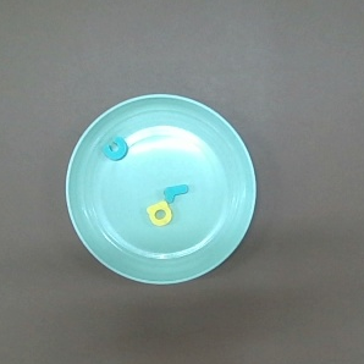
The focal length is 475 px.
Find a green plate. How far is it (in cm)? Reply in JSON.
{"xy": [209, 235], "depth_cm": 51.5}
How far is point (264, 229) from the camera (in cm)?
52.1
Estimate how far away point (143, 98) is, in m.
0.480
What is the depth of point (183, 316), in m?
0.534
